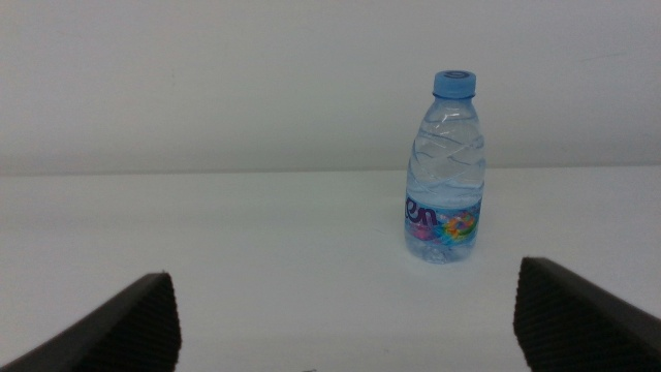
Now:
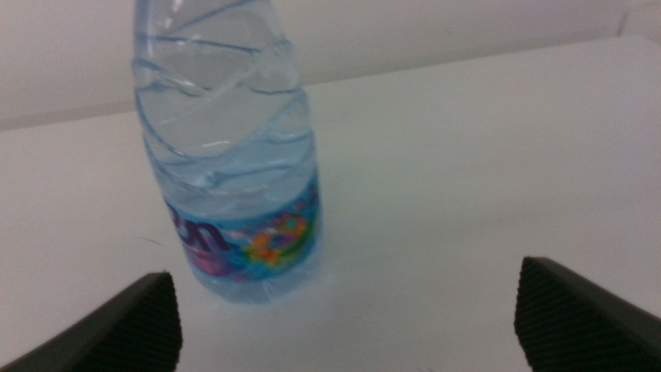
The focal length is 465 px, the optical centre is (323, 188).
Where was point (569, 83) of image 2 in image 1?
[651, 190]
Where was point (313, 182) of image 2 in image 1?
[479, 202]
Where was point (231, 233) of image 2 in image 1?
[441, 215]
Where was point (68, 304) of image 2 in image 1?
[337, 252]
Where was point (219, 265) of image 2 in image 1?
[429, 233]
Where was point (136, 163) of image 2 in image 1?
[360, 197]
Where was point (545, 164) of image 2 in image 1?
[621, 232]
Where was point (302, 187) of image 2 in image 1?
[476, 201]
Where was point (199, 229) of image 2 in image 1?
[425, 212]
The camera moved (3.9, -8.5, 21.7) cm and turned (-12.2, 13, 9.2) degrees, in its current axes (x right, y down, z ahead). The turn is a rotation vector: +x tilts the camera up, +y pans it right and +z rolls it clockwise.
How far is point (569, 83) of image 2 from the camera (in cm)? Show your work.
Same point in image 1: (651, 190)
Lens distortion: small
Corrected for the turn = (651, 190) rotated by (12.2, -13, -9.2) degrees = (509, 55)
Disparity in x = 509 - 569 = -60 px
Pixels from centre = 509 - 323 = 186 px
Depth = (focal length × move right - pixels from centre × move ahead) / disparity = (465 × 3.9 - 186 × 21.7) / (-60) = (1813.5 - 4036.2) / (-60) = -2222.7 / (-60) = 37.0 cm
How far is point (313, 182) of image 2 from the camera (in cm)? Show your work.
Same point in image 1: (479, 202)
Lens distortion: small
Corrected for the turn = (479, 202) rotated by (12.2, -13, -9.2) degrees = (363, 87)
Disparity in y = 87 - 182 = -95 px
Pixels from centre = 87 - 188 = -101 px
Depth = (focal length × move down - pixels from centre × move ahead) / disparity = (465 × (-8.5) - (-101) × 21.7) / (-95) = (-3952.5 - (-2191.7)) / (-95) = -1760.8 / (-95) = 18.5 cm
